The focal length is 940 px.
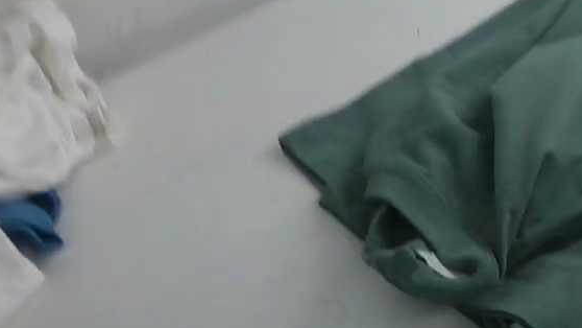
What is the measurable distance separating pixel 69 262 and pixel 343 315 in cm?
21.3

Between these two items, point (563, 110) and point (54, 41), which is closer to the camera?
point (563, 110)

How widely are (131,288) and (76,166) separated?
0.515 ft

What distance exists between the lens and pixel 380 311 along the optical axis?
1.824 feet

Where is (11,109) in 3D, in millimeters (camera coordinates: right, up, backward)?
(-200, 39, -678)

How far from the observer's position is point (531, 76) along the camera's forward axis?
601 millimetres

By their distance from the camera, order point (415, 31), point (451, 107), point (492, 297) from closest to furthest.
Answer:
1. point (492, 297)
2. point (451, 107)
3. point (415, 31)

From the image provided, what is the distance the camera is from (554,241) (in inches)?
20.79

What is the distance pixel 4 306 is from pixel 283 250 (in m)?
0.182

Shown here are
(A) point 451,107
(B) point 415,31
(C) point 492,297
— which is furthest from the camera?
(B) point 415,31

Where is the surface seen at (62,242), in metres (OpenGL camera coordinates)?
(-0.159, -0.055, -0.656)

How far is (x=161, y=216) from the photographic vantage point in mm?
675

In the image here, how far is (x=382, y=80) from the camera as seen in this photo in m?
0.740

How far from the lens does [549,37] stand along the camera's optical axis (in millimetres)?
664

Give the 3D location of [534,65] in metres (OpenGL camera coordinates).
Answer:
(0.159, 0.064, -0.613)

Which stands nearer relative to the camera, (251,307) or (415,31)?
(251,307)

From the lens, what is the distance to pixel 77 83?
0.724 meters

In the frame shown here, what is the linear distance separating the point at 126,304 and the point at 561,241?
27.8 cm

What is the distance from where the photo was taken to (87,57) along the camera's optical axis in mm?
784

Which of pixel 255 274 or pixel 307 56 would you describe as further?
pixel 307 56

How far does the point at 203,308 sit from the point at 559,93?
26.0 cm

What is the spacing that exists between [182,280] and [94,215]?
0.112 metres

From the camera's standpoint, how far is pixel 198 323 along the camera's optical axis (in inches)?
23.06
